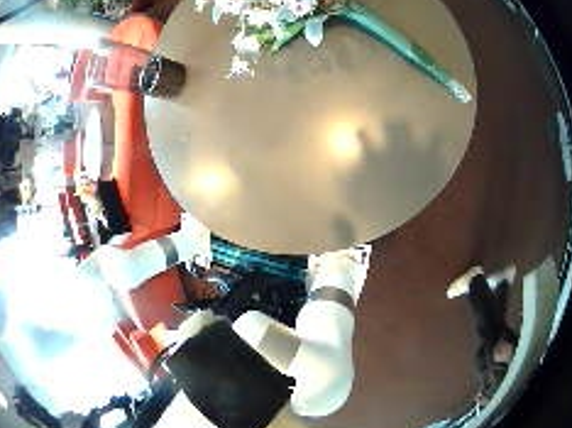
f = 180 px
- point (248, 328) depth from viewpoint: 209 mm
- point (147, 253) depth (from camera): 395 mm
- point (145, 138) depth value: 794 mm
- camera proximity point (211, 91) vs point (157, 118): point (211, 91)
- depth to point (275, 152): 355 mm
- point (355, 135) depth (from camera): 299 mm
